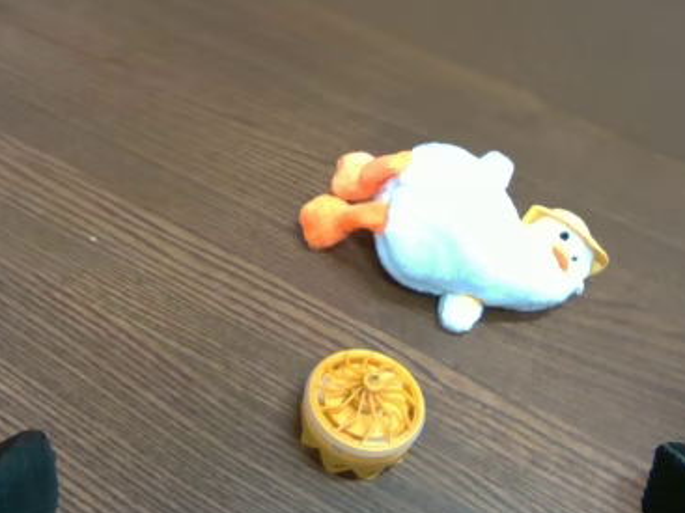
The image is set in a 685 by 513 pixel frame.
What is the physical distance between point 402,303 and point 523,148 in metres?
0.234

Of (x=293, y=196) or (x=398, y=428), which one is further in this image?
(x=293, y=196)

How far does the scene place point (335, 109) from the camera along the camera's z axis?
47.3 cm

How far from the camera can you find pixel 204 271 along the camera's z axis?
31.8 centimetres

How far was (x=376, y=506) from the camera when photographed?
0.247 meters

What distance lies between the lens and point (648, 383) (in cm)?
33.5

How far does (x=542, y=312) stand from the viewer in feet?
1.171

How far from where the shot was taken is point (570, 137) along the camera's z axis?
53.7 centimetres

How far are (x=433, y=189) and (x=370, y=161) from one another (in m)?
0.055

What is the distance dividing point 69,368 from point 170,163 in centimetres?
15.7

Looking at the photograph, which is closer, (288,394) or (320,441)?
(320,441)

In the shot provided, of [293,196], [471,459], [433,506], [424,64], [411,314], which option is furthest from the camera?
[424,64]

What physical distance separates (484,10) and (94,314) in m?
0.453

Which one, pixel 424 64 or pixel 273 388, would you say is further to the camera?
pixel 424 64

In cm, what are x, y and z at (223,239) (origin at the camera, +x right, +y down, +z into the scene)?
(-6.6, -0.9, 33.9)

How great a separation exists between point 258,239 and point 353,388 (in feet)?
0.406

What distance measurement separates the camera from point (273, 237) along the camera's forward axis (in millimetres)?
350

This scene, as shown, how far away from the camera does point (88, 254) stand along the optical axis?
0.308 meters

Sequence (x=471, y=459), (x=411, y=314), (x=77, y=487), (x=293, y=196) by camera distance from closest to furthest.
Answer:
1. (x=77, y=487)
2. (x=471, y=459)
3. (x=411, y=314)
4. (x=293, y=196)

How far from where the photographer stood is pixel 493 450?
279mm

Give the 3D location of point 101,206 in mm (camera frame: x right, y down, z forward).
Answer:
(-132, -28, 334)

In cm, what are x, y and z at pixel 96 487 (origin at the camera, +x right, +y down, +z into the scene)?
(-9.1, 8.6, 22.6)

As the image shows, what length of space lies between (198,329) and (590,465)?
0.647ft
